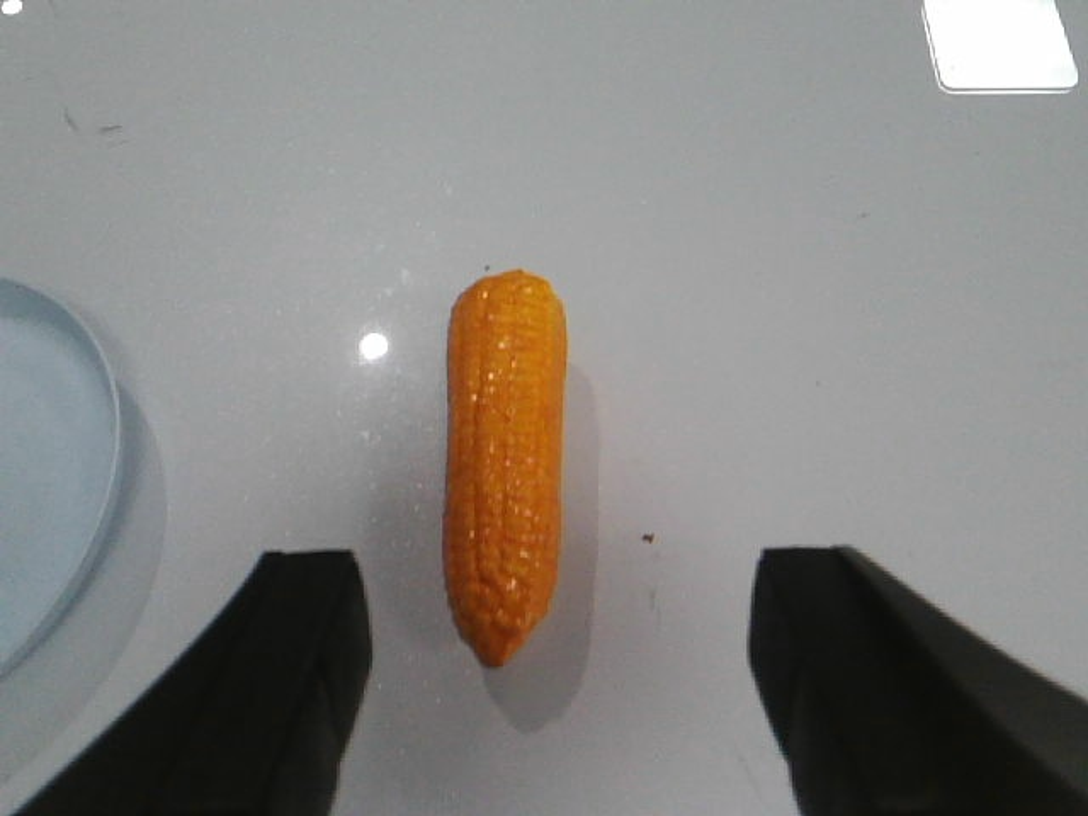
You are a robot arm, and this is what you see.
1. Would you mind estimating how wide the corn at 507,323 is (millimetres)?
The corn at 507,323: about 38 millimetres.
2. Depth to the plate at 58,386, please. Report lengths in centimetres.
Close to 33.9 centimetres.
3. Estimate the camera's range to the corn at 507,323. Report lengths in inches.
The camera is 11.6 inches from the corn at 507,323.
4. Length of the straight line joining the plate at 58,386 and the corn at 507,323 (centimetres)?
approx 18.9 centimetres
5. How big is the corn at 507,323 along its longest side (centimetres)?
It comes to about 13.6 centimetres.
